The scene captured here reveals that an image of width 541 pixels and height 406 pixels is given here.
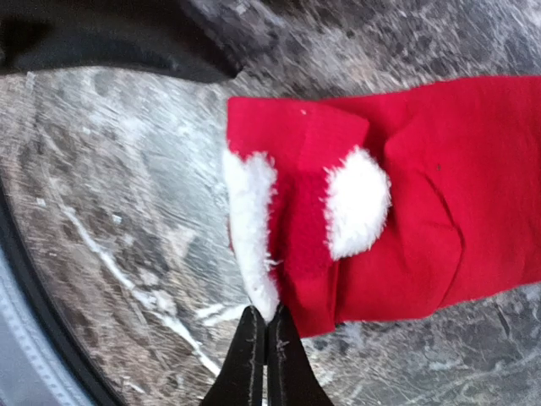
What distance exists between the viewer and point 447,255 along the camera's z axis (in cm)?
7.6

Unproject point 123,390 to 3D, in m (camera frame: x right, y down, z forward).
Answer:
(-0.094, 0.127, 0.154)

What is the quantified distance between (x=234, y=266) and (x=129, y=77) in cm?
9.4

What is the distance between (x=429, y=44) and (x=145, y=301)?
0.535 feet

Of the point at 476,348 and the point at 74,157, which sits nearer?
the point at 476,348

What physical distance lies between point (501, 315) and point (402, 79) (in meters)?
0.101

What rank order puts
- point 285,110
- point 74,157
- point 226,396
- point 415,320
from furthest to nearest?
point 74,157 > point 415,320 > point 285,110 > point 226,396

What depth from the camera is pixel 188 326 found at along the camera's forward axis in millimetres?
125

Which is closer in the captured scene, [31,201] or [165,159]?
[165,159]

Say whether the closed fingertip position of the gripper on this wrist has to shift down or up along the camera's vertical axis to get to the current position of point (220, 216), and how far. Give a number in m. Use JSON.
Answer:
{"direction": "up", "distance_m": 0.025}

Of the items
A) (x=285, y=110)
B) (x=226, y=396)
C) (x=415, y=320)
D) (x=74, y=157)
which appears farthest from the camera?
(x=74, y=157)

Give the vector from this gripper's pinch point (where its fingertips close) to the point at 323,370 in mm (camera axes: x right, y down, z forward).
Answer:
(25, 43, 29)

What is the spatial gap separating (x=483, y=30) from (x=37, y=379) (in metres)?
0.417

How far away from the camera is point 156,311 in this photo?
12.9 cm

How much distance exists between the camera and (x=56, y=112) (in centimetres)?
12.9

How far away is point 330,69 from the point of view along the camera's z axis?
0.295ft

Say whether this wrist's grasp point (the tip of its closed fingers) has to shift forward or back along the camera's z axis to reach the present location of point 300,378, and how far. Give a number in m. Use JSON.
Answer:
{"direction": "back", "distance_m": 0.035}

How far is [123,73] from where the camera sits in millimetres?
112

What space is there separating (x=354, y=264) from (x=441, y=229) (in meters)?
0.029

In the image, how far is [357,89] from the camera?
8.9cm

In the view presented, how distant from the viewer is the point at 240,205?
74mm

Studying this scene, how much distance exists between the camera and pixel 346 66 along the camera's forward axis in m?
0.088

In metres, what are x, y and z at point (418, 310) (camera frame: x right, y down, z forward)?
(0.054, 0.036, 0.085)

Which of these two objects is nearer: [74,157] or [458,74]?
[458,74]

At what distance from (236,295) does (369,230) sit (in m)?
0.065

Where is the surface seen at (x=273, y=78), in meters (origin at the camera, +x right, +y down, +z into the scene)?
(0.004, -0.044, 0.096)

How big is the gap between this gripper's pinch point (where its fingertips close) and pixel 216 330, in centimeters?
5.3
